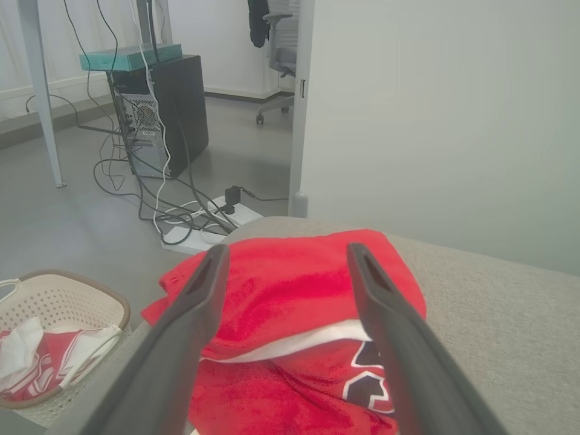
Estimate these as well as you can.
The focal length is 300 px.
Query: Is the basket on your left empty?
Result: No
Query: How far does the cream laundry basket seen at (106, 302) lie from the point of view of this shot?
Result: Around 611 mm.
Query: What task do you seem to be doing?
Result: Putting laundry into a basket, or taking it out
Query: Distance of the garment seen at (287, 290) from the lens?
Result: Its depth is about 222 mm.
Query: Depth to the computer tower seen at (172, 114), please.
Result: It's about 1239 mm away.
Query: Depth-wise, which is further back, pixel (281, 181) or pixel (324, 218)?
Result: Pixel (281, 181), I'd say.
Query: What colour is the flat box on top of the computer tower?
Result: Teal
